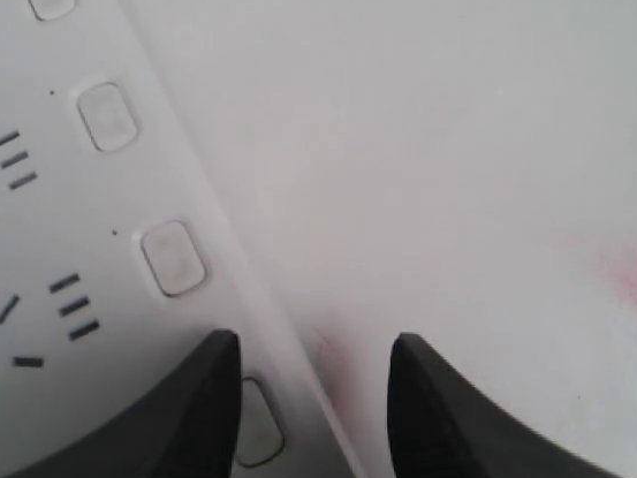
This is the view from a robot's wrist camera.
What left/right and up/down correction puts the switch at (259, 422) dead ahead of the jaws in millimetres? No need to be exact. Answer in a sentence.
The end effector points straight at the switch at (259, 422) after shifting 12 millimeters left and 5 millimeters down.
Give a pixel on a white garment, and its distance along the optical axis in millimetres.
I can't tell, because I don't see any white garment.
